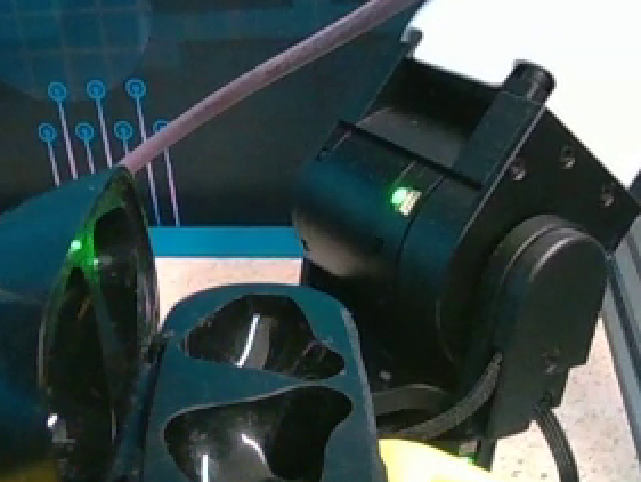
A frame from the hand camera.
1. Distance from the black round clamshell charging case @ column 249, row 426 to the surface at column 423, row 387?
163 mm
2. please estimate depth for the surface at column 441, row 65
242 mm
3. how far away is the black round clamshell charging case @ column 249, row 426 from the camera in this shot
76 mm
